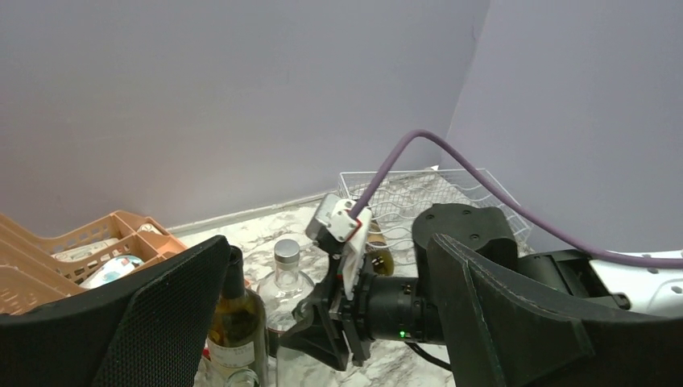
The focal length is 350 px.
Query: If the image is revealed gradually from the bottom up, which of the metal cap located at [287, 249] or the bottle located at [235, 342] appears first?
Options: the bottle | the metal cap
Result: the bottle
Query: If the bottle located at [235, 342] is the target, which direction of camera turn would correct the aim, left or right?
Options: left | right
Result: left
